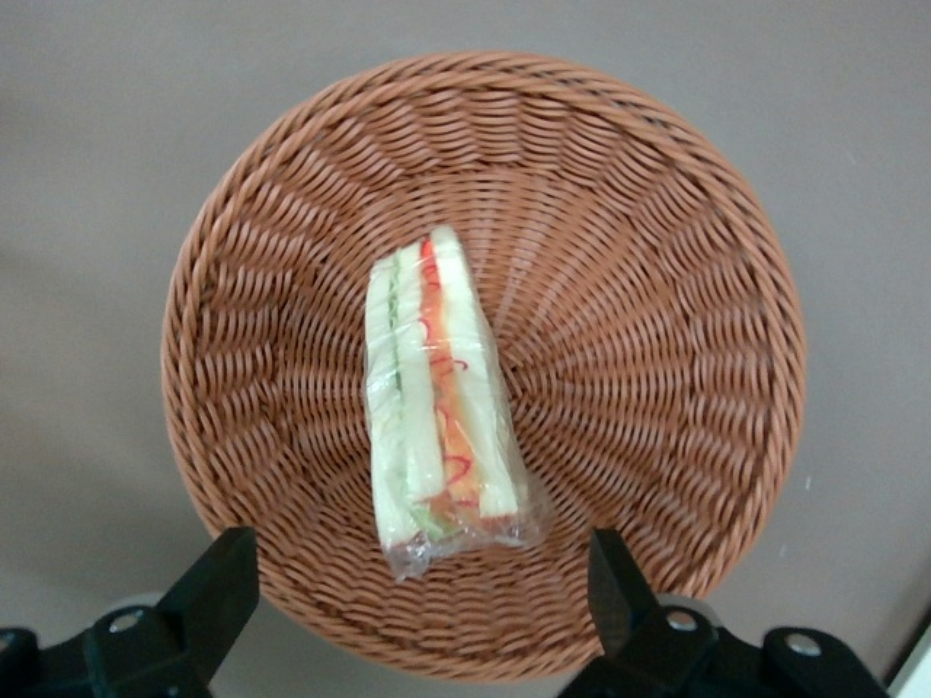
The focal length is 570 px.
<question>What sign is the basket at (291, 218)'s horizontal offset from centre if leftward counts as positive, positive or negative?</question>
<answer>positive</answer>
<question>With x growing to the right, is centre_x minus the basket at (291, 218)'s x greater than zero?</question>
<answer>yes</answer>
